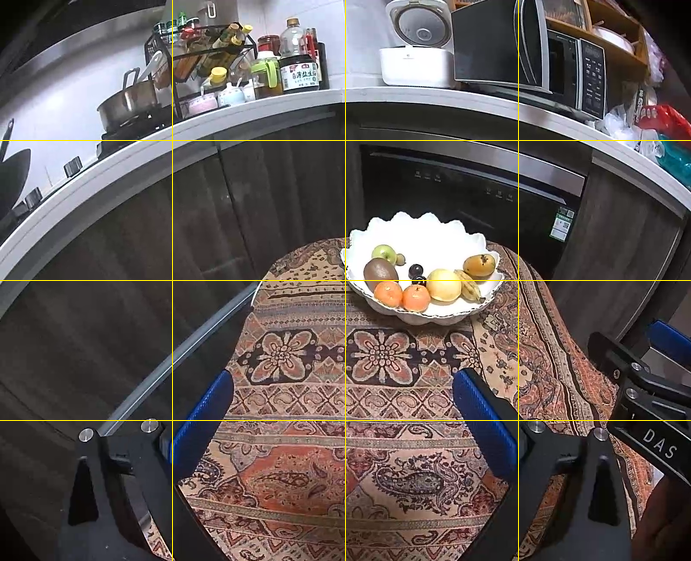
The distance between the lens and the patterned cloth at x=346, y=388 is 33.4 cm.
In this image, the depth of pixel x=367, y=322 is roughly 42.2 cm.
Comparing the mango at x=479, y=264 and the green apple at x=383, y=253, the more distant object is the green apple.
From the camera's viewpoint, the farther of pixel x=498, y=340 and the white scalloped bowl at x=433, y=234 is the white scalloped bowl at x=433, y=234.
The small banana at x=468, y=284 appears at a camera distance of 40.7 cm.
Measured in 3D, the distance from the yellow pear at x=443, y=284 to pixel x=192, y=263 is 44.5 cm.
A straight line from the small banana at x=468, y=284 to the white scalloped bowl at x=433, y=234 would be 16.1 cm long.
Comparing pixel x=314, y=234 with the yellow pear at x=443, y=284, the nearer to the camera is the yellow pear at x=443, y=284.
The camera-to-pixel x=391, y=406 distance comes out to 30.7 cm.
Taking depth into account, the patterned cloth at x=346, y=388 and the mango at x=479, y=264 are 28.9 cm apart.
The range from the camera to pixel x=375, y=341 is 39.3 cm.
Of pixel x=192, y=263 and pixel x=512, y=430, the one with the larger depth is pixel x=192, y=263.
